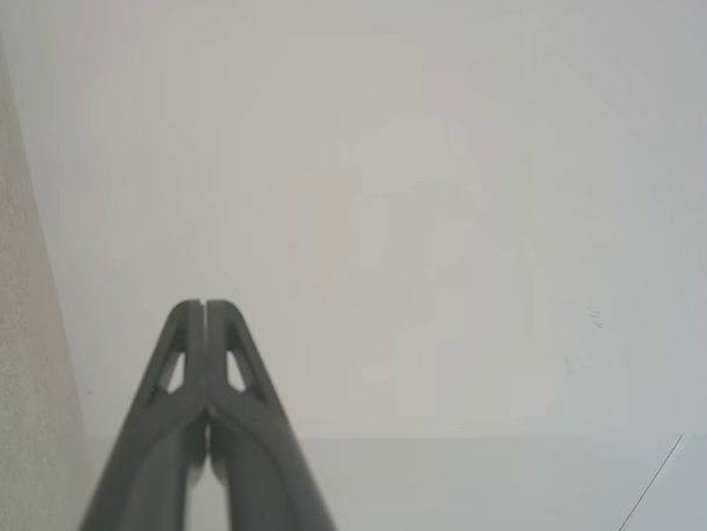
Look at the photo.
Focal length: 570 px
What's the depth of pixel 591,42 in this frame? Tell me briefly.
18.7 in from the camera.
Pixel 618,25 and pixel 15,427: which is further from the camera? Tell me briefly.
pixel 618,25
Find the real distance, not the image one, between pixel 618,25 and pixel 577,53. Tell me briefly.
Around 1.3 in, point to point.
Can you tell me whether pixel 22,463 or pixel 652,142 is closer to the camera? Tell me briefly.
Closer: pixel 22,463
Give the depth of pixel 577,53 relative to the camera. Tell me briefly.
It's roughly 18.8 in from the lens.
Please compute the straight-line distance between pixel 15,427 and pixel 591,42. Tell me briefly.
They're about 19.9 in apart.
